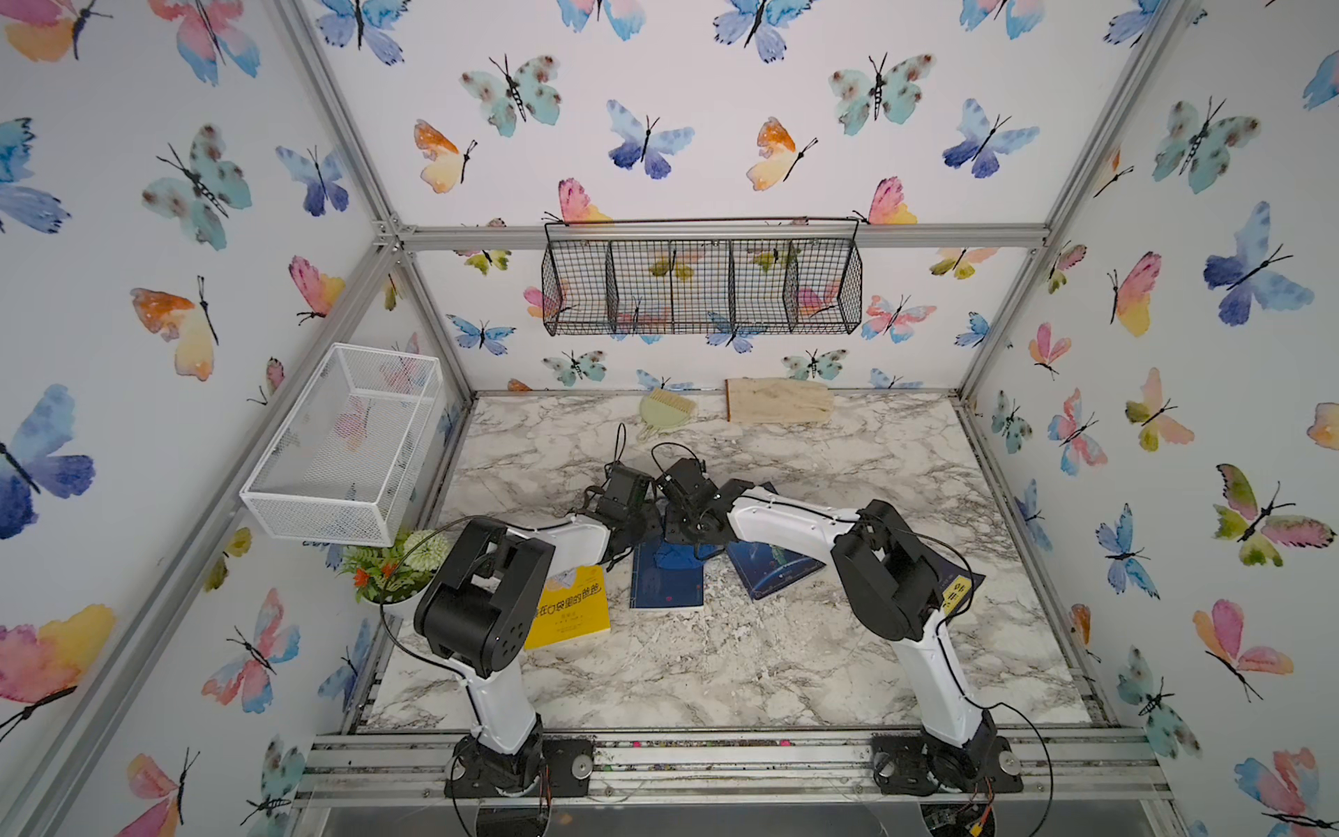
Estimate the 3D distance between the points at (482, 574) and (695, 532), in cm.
34.8
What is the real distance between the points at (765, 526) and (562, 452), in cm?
61.8
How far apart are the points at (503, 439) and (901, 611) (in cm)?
89.8
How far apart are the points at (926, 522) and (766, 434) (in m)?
0.366
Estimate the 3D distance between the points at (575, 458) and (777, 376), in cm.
50.7
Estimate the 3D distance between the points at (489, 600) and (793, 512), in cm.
35.3
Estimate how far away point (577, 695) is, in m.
0.823
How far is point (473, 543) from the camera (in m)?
0.523
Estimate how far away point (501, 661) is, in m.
0.499
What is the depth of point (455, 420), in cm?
124.5
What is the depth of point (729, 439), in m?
1.150
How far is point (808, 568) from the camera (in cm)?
92.7
